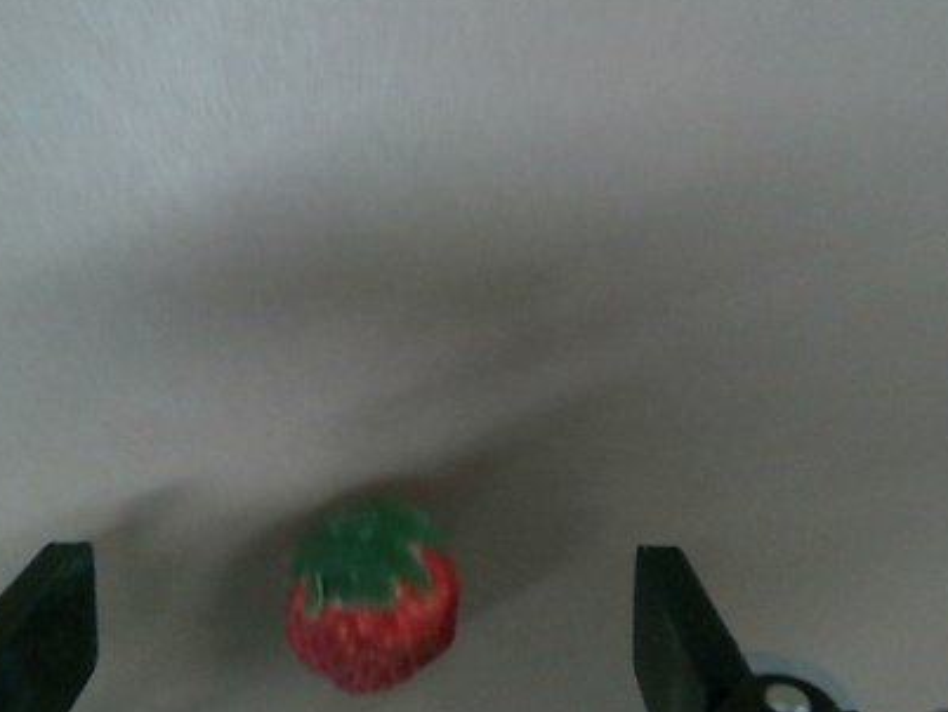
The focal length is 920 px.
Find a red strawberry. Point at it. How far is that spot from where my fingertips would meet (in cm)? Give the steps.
Where the fingertips would meet: at (367, 565), depth: about 16.4 cm
Red strawberry: at (373, 600), depth: about 16.0 cm
Ahead = object depth - fingertip depth = 16.0 - 16.4 = -0.4 cm
Right of the fingertips: about 0.1 cm
Down from the fingertips: about 0.5 cm
Distance = sqrt(ahead^2 + right^2 + down^2) = sqrt((-0.4)^2 + 0.1^2 + 0.5^2) = 0.6 cm
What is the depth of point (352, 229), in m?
0.175
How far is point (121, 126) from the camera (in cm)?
17.0
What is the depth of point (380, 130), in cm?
17.4
